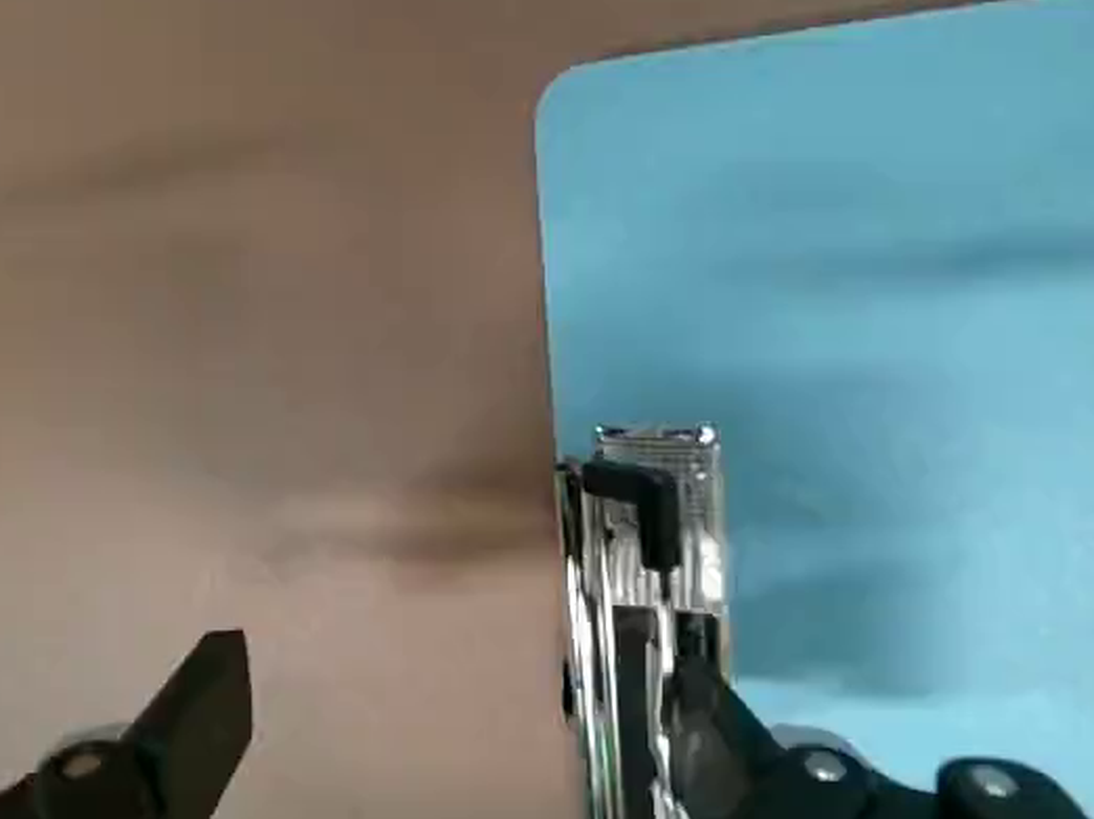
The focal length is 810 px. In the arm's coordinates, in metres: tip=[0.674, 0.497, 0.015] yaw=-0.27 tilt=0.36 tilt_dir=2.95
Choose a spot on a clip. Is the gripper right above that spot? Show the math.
Clip: pixel (652, 585)
Spot straight below the gripper: (480, 619)
Gap right in the picture ≈ 0.036 m
Gap up in the picture ≈ 0.014 m
Picture right, in the arm's axes = (cos(yaw), sin(yaw)) = (cos(-0.27), sin(-0.27)) = (0.964, -0.267)
Picture up, in the arm's axes = (-sin(yaw), cos(yaw)) = (0.267, 0.964)
Move = gap right × picture right + gap up × picture up = 0.036 × (0.964, -0.267) + 0.014 × (0.267, 0.964) = (0.038, 0.004) m
New position = tip + move = (0.674, 0.497) + (0.038, 0.004) = (0.712, 0.501) m
Distance to move = √(0.038² + 0.004²) = 0.038 m
Lined up (within 0.02 m)? 0.038 ≥ 0.02, so no
